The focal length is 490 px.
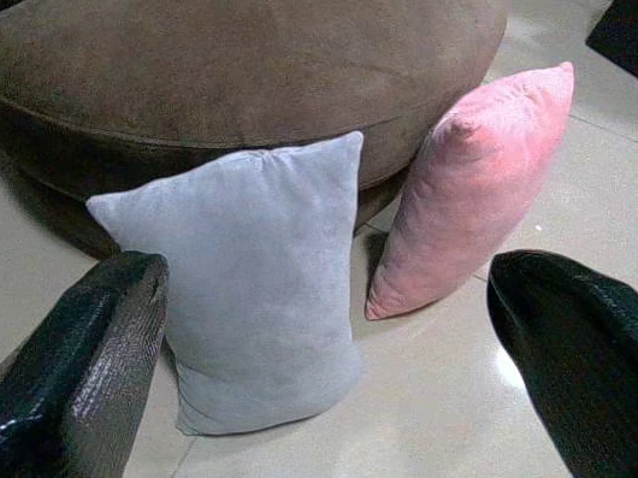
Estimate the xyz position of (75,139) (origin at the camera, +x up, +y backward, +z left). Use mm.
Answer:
(108, -511, 262)

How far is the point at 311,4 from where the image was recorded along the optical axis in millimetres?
570

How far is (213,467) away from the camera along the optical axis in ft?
2.20

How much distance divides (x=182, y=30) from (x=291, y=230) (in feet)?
0.82

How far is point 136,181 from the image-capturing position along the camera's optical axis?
553 millimetres

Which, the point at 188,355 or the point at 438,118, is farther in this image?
the point at 438,118

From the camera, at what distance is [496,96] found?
24.71 inches

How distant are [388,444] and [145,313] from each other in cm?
71.4

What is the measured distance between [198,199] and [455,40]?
39.6 cm

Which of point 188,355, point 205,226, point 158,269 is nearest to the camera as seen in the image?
point 158,269

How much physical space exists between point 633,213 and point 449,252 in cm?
58.7

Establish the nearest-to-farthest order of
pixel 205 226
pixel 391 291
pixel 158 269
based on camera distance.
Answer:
pixel 158 269, pixel 205 226, pixel 391 291

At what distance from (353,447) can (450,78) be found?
0.52 metres

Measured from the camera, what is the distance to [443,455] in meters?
0.74

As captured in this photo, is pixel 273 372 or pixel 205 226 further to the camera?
pixel 273 372

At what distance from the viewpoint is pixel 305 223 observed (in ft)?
1.64

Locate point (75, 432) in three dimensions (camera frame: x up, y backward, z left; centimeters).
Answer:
(-2.5, -6.1, 3.1)

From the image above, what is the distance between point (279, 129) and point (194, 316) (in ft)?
0.72

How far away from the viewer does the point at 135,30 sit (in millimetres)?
518

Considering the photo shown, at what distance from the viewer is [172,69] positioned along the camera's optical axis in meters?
0.50

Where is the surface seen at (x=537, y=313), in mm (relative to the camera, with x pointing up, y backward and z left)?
(-13, -88, -38)

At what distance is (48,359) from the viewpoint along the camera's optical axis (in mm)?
62

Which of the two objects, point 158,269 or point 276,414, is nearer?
point 158,269
